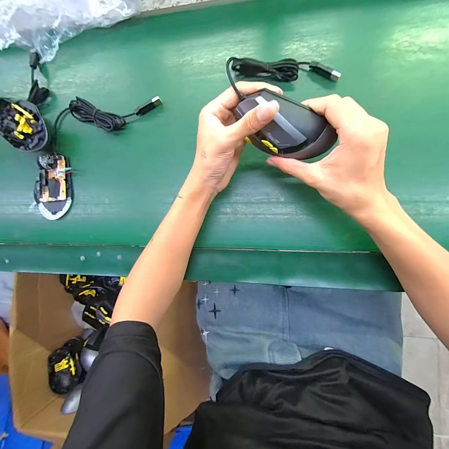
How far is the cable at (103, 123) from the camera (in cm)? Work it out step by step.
Opposite edges: (52, 137), (161, 99)
Physical size ~ 19.7 cm
Size in the image = sqrt((161 - 52)**2 + (137 - 99)**2) = 115 px
Focal length ~ 210 px
Distance from the camera = focal length * physical size / size in the image = 210 * 19.7 / 115 = 36.0 cm
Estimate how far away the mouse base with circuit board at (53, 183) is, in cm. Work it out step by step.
Opposite edges: (54, 154), (54, 220)
Physical size ~ 11.4 cm
Size in the image = 220 - 154 = 66 px
Distance from the camera = focal length * physical size / size in the image = 210 * 11.4 / 66 = 36.3 cm
